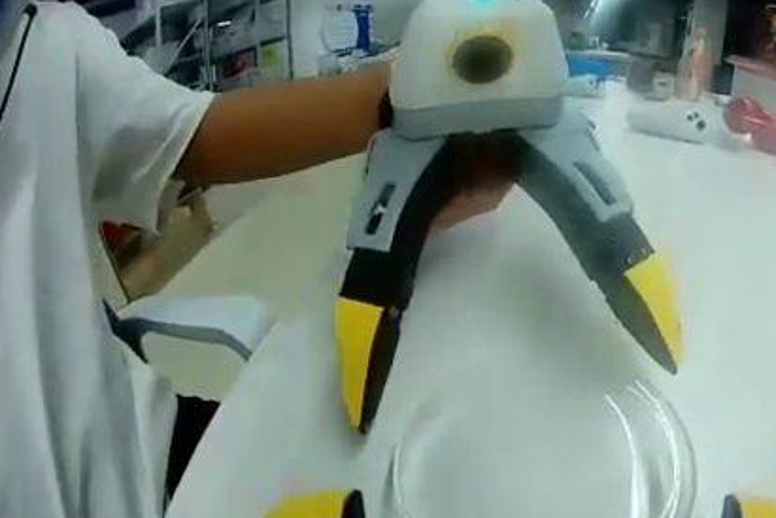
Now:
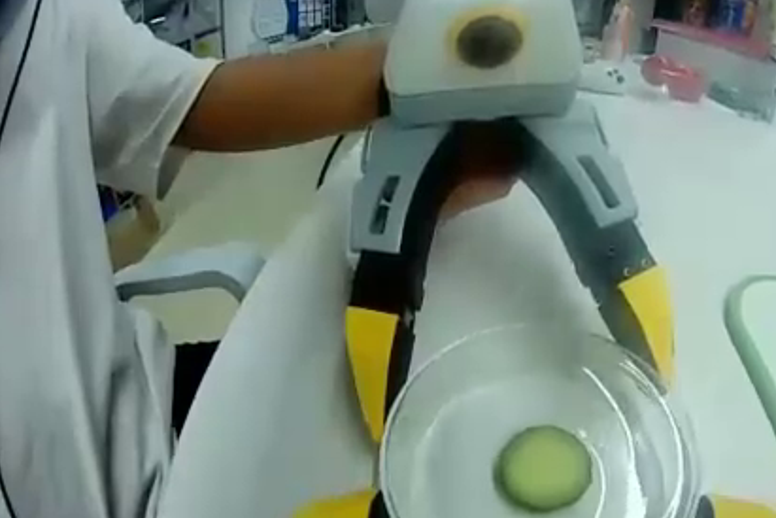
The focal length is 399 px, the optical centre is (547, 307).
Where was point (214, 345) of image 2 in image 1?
[216, 403]
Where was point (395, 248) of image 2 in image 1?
moved
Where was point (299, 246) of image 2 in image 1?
[274, 357]
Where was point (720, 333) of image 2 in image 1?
out of view
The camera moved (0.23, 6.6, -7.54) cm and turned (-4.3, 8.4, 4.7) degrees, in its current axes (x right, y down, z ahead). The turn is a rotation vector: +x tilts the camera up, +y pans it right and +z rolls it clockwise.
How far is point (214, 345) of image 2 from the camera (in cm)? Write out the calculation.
In image 1: (216, 403)
Lens distortion: too large to triangulate
Depth ≈ 30.7 cm
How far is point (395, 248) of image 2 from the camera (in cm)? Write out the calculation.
In image 1: it moved, so can't triangulate
Depth ≈ 13.5 cm
